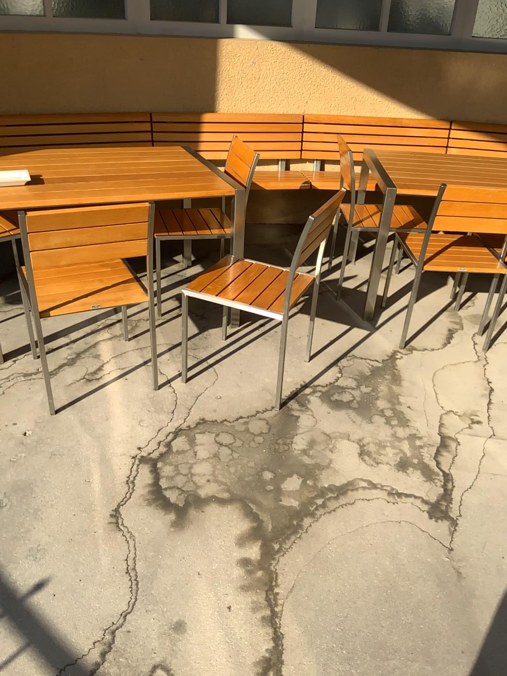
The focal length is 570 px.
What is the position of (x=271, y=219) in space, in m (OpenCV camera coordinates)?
(0.13, -0.89, 4.29)

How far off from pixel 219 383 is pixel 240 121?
228cm

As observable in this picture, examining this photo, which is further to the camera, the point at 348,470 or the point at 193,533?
the point at 348,470

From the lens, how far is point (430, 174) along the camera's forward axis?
12.6 ft

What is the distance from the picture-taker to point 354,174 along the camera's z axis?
3838mm

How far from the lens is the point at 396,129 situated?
4.14 meters

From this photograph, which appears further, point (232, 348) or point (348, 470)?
point (232, 348)

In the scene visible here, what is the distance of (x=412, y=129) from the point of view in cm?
415

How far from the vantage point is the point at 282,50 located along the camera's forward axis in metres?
3.90

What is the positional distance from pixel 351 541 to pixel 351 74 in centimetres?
336

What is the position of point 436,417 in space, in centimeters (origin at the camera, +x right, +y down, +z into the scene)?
(78, 35, 242)

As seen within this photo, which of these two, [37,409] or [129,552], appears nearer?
[129,552]

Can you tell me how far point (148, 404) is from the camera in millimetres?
2385

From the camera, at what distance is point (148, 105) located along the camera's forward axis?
3.84 meters

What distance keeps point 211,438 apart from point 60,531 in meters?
0.66

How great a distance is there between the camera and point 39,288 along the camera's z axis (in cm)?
216

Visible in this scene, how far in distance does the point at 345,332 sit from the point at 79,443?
1.50 m

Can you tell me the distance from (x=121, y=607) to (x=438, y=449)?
132 centimetres

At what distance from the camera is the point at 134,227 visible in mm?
2029

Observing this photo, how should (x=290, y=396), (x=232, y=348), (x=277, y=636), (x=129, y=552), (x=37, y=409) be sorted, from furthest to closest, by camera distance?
1. (x=232, y=348)
2. (x=290, y=396)
3. (x=37, y=409)
4. (x=129, y=552)
5. (x=277, y=636)

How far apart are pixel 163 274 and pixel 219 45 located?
1684mm

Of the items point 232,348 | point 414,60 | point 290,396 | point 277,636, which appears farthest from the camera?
point 414,60

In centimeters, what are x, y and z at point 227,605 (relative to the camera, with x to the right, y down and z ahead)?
(-8, 76, 161)
